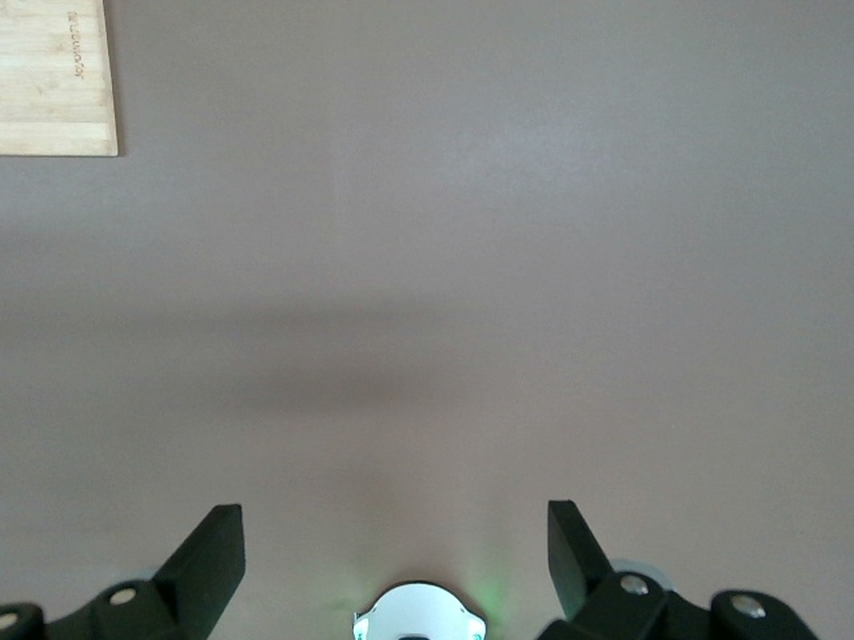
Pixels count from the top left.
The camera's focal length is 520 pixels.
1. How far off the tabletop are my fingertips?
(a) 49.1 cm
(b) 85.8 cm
a
